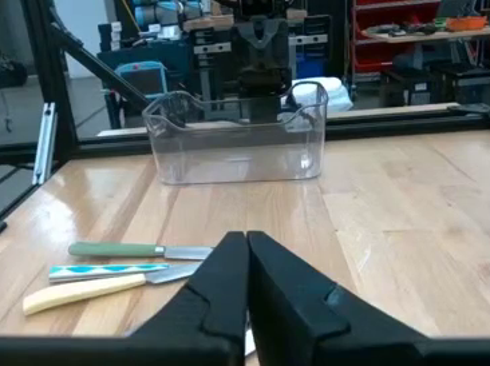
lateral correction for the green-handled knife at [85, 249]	Left
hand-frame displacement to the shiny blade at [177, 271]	34 millimetres to the left; 175 millimetres down; 256 millimetres forward
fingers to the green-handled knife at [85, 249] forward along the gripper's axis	303 millimetres
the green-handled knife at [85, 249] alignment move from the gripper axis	133 millimetres to the left; 179 millimetres down
